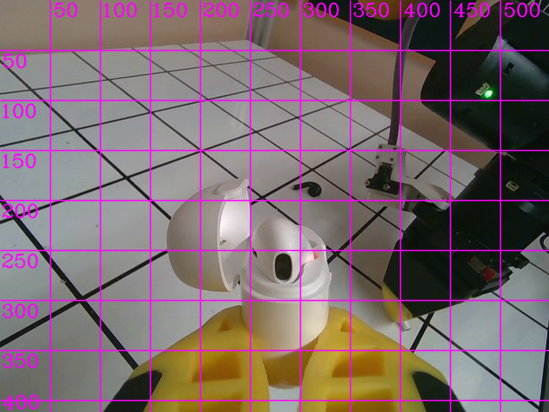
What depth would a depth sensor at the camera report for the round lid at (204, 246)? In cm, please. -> 7.8 cm.
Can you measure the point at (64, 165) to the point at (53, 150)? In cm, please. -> 2.8 cm.
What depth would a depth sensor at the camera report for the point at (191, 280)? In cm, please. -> 8.2 cm.
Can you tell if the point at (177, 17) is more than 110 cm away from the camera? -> No.
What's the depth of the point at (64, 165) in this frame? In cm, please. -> 33.5 cm.
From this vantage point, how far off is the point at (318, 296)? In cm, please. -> 7.2 cm.
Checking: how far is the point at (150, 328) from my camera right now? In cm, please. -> 23.7 cm.
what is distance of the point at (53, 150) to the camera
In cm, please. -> 34.6 cm.
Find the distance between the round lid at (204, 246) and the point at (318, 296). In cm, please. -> 2.8 cm.
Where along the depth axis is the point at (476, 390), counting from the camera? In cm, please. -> 26.7 cm.
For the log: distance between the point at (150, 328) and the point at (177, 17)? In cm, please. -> 60.3 cm.
